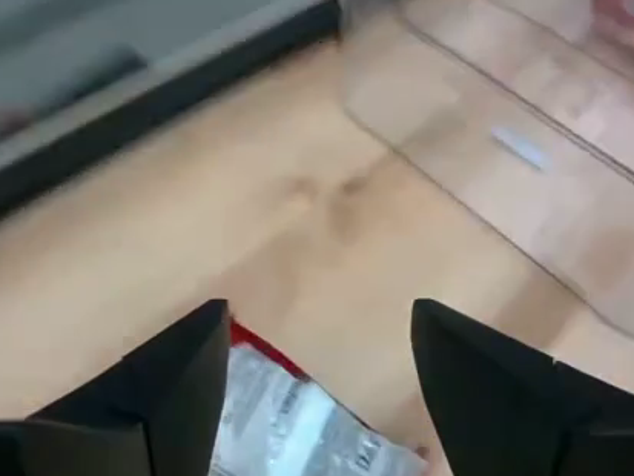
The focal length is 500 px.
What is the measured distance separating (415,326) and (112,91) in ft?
0.863

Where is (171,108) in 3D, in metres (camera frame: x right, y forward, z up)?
(-0.093, 0.307, 0.082)

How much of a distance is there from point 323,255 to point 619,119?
0.734 feet

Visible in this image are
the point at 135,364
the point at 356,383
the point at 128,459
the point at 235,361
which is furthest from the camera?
the point at 356,383

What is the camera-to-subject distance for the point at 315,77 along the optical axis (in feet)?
1.118

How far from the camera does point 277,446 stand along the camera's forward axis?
0.182 meters

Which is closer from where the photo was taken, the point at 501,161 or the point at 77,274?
the point at 77,274

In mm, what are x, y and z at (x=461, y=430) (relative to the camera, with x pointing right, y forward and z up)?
(24, 87, -33)

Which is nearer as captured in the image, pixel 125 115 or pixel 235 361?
pixel 235 361

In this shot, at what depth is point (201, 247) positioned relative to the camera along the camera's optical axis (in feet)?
0.883

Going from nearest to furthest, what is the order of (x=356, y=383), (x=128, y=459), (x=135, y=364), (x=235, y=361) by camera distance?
1. (x=128, y=459)
2. (x=135, y=364)
3. (x=235, y=361)
4. (x=356, y=383)

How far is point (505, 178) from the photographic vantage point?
12.18 inches

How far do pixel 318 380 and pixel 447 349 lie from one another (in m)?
0.163

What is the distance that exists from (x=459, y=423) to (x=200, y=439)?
0.144 feet

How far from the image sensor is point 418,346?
0.343ft

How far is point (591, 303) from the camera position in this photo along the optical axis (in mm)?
276

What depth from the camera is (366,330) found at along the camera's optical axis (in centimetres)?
26.0

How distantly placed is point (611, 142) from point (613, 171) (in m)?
0.022

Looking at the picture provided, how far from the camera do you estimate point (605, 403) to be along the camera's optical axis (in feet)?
0.213

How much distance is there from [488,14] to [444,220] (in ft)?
0.621

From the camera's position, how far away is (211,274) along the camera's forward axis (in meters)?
0.263

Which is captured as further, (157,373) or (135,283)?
(135,283)

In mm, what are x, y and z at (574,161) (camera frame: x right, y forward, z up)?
(159, 321, 47)
